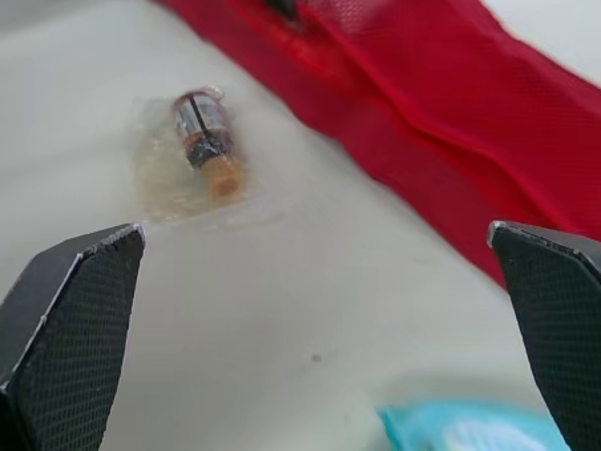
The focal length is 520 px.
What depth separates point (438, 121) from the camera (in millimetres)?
312

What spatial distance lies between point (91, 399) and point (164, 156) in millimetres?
223

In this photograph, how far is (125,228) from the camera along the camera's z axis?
0.310 ft

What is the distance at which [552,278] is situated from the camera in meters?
0.09

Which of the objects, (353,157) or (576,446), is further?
(353,157)

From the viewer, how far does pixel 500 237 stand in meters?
0.10

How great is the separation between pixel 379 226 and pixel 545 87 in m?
0.16

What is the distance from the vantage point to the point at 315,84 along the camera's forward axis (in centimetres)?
31.9

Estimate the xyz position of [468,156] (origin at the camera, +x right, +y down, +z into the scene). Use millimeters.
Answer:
(95, -39, 299)

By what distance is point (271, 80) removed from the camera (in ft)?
1.05

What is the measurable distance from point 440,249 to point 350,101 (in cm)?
10.4

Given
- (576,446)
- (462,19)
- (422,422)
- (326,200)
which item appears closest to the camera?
(576,446)

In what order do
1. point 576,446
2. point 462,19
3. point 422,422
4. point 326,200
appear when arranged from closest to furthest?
point 576,446 → point 422,422 → point 326,200 → point 462,19

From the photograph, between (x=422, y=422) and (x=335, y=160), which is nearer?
(x=422, y=422)

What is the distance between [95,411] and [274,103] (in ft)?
0.86

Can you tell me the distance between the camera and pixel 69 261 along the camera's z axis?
0.07m

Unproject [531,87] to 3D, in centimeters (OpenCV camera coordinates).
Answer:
(14.7, -8.8, 33.7)

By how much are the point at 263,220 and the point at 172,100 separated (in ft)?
0.33

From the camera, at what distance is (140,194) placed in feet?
0.88

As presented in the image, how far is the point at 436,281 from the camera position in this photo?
10.45 inches

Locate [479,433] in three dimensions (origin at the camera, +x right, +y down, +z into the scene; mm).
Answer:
(69, 81, 208)

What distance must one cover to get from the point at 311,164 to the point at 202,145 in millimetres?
64
